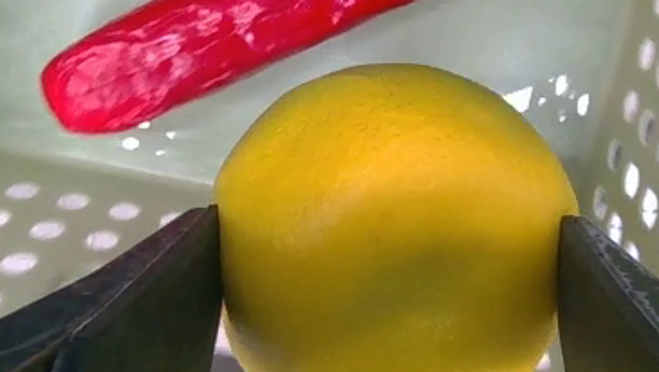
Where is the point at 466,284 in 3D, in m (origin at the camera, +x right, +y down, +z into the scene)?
(0.023, 0.016, 0.132)

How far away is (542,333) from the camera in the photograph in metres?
0.14

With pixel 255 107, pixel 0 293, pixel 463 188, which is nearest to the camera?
pixel 463 188

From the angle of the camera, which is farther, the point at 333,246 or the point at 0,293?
the point at 0,293

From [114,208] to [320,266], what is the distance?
0.383ft

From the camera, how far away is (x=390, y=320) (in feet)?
0.44

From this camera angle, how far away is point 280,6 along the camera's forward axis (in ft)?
0.66

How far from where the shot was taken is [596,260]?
0.367ft

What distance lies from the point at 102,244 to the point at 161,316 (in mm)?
111

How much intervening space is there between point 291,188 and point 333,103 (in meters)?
0.02

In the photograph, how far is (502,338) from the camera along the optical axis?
13.6 centimetres

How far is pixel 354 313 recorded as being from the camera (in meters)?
0.13

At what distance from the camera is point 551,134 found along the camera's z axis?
0.761 feet

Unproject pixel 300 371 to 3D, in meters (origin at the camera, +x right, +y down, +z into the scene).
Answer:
(-0.004, 0.031, 0.140)

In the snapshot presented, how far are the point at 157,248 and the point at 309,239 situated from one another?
0.079ft

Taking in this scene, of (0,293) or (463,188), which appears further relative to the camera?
(0,293)

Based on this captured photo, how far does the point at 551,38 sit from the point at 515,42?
1.1 centimetres

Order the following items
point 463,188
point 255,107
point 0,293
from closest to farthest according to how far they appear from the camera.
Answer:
point 463,188
point 0,293
point 255,107

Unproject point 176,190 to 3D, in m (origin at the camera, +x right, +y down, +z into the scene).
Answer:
(-0.045, 0.001, 0.246)

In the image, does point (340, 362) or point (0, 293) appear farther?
point (0, 293)

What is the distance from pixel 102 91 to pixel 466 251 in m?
0.12

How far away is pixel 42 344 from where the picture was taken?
9.0 cm

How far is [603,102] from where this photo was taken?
0.23m
